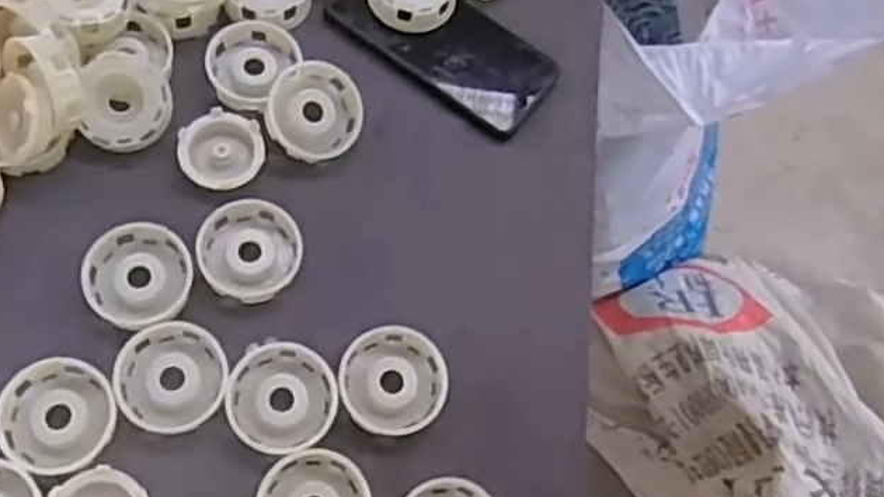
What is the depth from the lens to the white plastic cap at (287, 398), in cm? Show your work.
Edges: (224, 399), (338, 399)
Real size across the view ≈ 6.5 cm
Size in pixels = 338 - 224 = 114 px
Focal length ≈ 870 px
Distance = focal length · real size / size in pixels = 870 · 6.5 / 114 = 49.6 cm
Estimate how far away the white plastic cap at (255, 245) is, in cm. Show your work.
Edges: (194, 251), (303, 251)
Real size across the view ≈ 6.7 cm
Size in pixels = 303 - 194 = 109 px
Distance = focal length · real size / size in pixels = 870 · 6.7 / 109 = 53.5 cm
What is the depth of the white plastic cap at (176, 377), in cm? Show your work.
Edges: (112, 377), (227, 377)
Real size across the view ≈ 6.5 cm
Size in pixels = 227 - 112 = 115 px
Distance = focal length · real size / size in pixels = 870 · 6.5 / 115 = 49.2 cm
